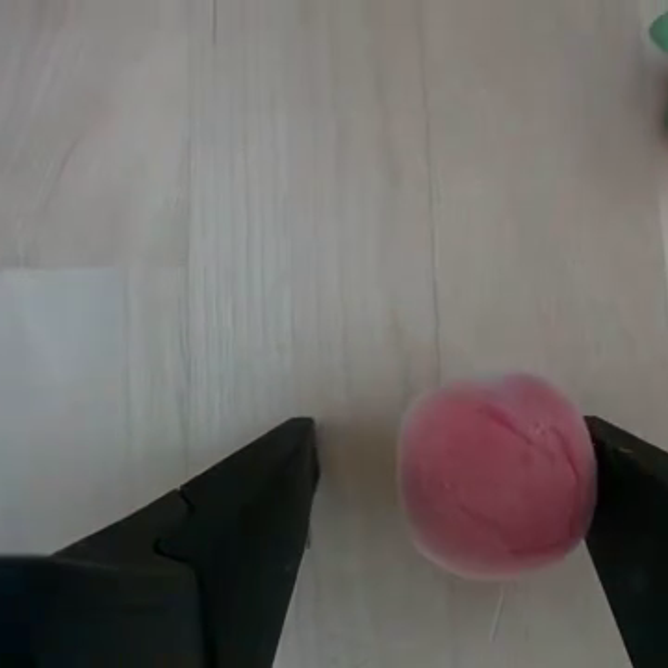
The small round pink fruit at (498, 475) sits 2.3 centimetres from the gripper's fingertips.
